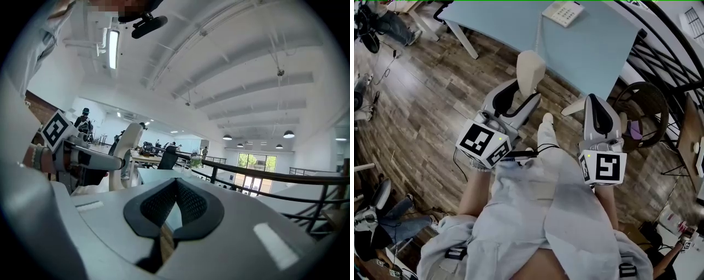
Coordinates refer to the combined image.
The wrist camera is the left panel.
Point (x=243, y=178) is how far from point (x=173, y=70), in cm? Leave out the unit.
874.5
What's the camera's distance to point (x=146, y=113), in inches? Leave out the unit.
138.3
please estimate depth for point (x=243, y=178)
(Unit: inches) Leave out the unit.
210.9
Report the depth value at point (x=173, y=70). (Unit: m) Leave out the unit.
2.424
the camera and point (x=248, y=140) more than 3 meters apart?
Yes
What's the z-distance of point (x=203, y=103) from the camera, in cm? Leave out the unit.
415.7
